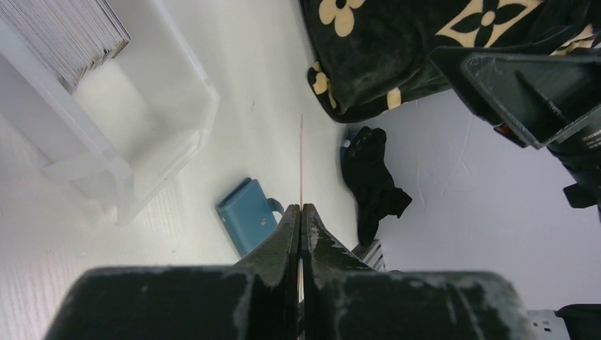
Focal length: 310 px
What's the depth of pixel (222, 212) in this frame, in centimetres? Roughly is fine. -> 35 cm
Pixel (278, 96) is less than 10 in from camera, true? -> Nope
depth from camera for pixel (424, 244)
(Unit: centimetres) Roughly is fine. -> 81 cm
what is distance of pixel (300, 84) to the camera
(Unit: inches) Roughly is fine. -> 23 in
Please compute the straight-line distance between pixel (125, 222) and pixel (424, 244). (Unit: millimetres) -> 752 mm
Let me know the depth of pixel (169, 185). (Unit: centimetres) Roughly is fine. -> 31 cm
